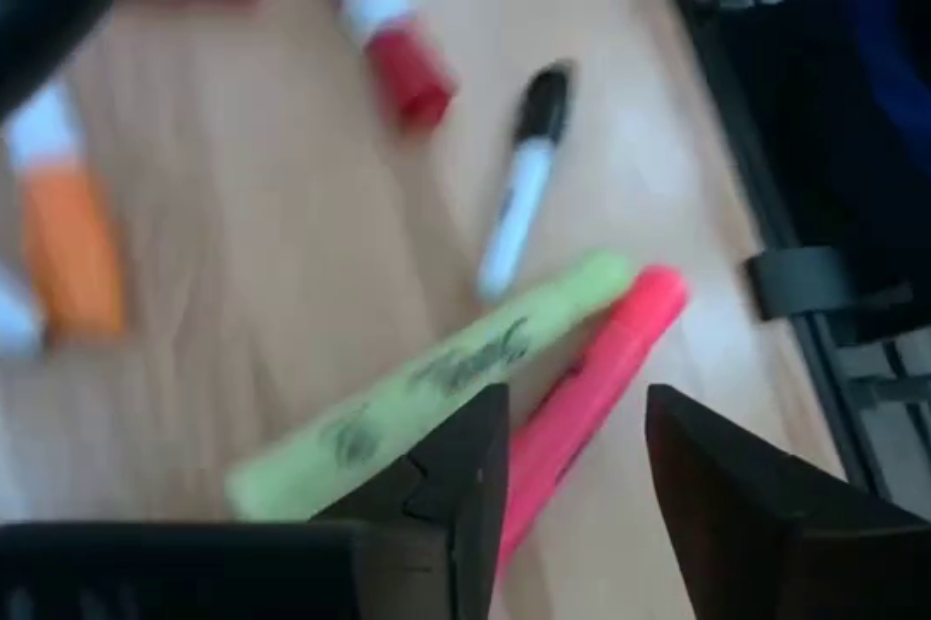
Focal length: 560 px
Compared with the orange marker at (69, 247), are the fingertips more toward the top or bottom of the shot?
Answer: bottom
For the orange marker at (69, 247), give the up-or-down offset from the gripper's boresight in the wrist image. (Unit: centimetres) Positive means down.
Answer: -3.1
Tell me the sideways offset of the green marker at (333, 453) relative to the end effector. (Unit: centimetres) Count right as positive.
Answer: -5.1
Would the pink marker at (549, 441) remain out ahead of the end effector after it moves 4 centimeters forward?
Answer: no
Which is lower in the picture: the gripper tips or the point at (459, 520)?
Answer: the point at (459, 520)
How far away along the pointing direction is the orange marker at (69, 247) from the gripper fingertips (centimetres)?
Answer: 1.1
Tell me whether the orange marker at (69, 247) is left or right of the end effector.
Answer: left
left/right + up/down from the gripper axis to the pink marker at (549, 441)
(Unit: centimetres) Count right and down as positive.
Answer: [-0.6, +2.3]
